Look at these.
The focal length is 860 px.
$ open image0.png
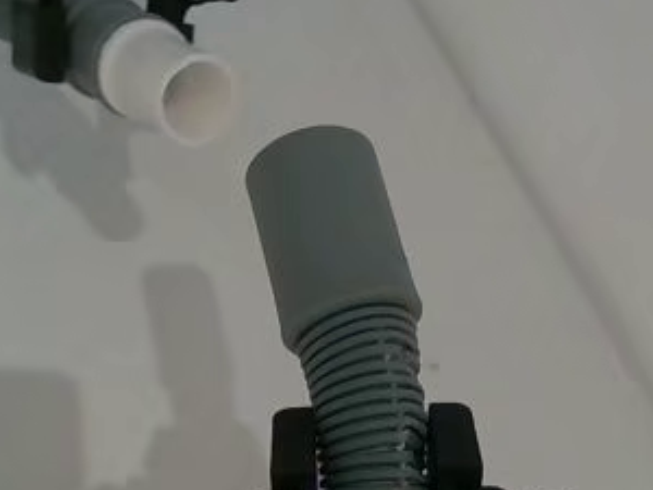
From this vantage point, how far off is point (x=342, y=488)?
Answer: roughly 15.3cm
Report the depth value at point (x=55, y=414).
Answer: roughly 25.9cm
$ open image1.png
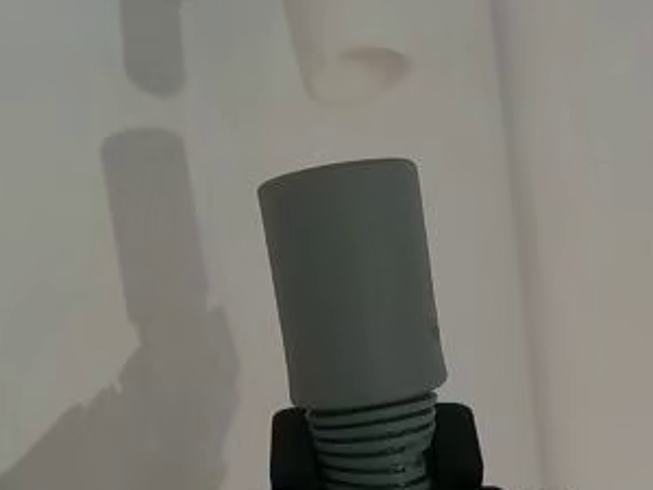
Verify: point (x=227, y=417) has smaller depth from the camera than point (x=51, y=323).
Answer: no
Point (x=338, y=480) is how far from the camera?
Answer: roughly 15.9cm
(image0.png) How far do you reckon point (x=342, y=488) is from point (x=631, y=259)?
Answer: roughly 35.9cm
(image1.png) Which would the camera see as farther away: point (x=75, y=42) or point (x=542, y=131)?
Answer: point (x=542, y=131)
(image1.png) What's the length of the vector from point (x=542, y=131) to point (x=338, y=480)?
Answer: roughly 34.9cm
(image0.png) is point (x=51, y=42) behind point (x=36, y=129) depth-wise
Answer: no
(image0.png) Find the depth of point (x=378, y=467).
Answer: roughly 15.4cm
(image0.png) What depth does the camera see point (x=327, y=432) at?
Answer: roughly 15.7cm
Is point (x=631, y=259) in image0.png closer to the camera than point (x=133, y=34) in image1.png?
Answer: no
